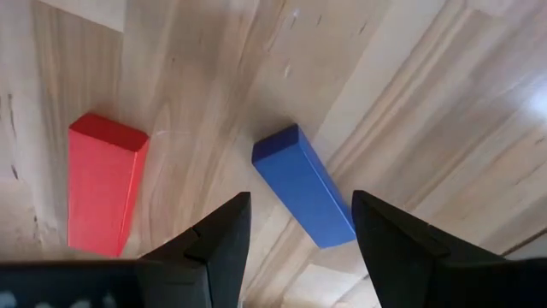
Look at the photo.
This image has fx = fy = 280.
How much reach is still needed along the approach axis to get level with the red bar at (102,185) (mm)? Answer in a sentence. The red bar at (102,185) lies ahead of the gripper tips, along the gripper axis, by 24 mm.
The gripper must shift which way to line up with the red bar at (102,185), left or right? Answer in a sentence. In this image, the red bar at (102,185) sits on the gripper's left.
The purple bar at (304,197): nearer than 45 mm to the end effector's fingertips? yes
